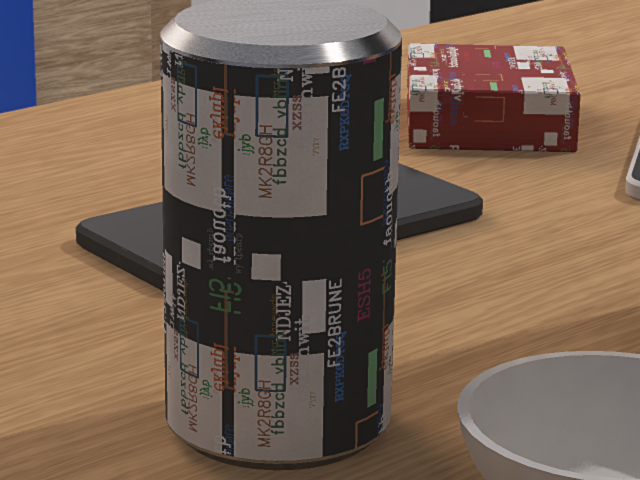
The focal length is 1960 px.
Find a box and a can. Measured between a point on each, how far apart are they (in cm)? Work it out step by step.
Box: at (491, 98), depth ≈ 83.0 cm
Can: at (279, 228), depth ≈ 52.1 cm
Offset across the image ≈ 10.1 cm
Depth offset = 83.0 - 52.1 = 30.9 cm
Total distance = sqrt(offset across the image^2 + depth offset^2) = sqrt(10.1^2 + 30.9^2) = 32.5 cm
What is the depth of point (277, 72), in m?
0.506
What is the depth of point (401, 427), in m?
0.577
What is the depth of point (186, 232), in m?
0.533
